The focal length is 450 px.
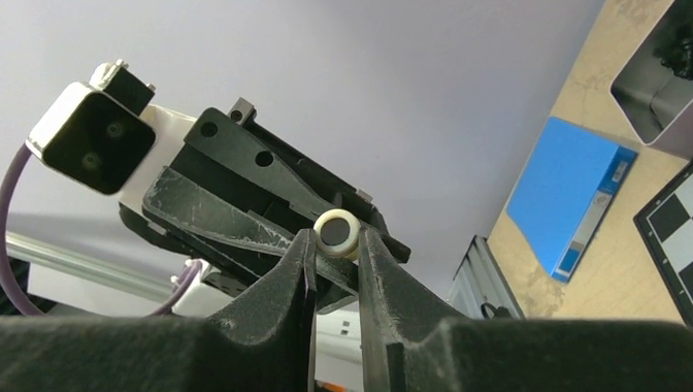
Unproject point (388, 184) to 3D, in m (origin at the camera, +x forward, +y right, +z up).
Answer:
(0.757, 0.070, 0.020)

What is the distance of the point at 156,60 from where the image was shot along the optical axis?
700mm

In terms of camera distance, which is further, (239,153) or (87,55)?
(87,55)

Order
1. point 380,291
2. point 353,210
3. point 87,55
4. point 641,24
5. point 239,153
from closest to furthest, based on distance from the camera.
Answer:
point 380,291, point 239,153, point 353,210, point 641,24, point 87,55

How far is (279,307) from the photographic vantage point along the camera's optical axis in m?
0.081

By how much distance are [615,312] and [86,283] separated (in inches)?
33.65

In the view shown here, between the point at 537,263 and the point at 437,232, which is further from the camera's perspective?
the point at 437,232

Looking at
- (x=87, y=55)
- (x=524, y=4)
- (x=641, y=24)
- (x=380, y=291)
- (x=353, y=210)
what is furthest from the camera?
(x=87, y=55)

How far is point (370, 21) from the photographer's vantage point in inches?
26.07

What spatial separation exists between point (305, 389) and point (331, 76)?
0.650m

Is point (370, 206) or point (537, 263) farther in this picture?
point (537, 263)

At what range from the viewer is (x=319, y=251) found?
14.6cm

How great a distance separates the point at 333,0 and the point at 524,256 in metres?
0.456

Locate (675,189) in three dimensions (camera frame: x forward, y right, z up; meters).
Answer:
(0.371, 0.274, 0.006)

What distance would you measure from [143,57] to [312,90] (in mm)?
273

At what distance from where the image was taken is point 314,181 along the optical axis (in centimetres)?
22.5

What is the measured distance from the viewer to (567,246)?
493 mm

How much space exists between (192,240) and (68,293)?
2.628 feet

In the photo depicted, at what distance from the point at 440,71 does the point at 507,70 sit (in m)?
0.100

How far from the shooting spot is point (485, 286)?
69.2 cm

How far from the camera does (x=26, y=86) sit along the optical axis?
72.9 centimetres

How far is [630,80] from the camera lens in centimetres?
44.4

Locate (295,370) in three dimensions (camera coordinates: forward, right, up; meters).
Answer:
(0.070, -0.008, -0.027)
